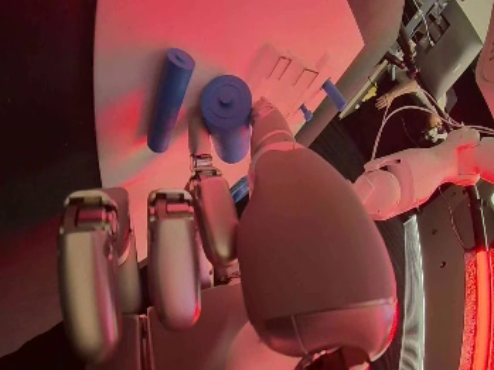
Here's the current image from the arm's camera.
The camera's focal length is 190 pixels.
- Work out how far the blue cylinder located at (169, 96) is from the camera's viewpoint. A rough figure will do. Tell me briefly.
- Estimated at 3 in.
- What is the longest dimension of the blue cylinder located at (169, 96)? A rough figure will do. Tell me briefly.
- 2 in, roughly.
